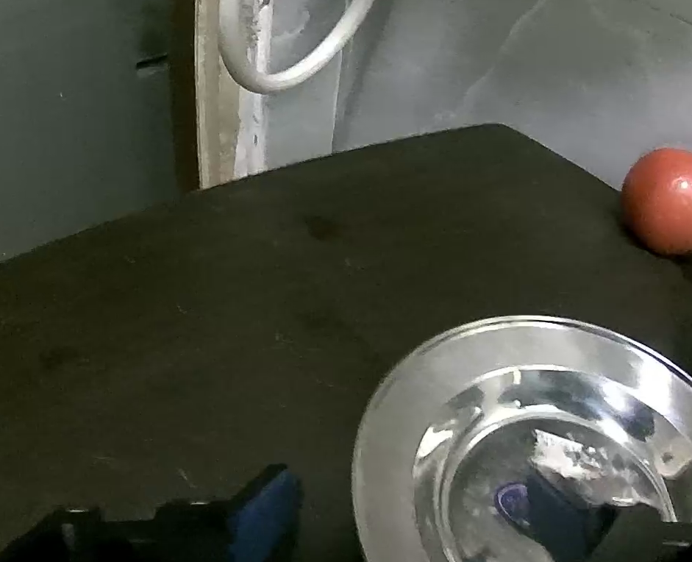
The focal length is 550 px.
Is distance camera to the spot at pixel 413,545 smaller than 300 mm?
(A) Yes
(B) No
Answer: A
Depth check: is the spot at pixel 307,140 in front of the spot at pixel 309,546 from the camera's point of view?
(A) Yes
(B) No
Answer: B
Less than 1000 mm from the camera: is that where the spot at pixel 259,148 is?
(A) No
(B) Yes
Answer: B
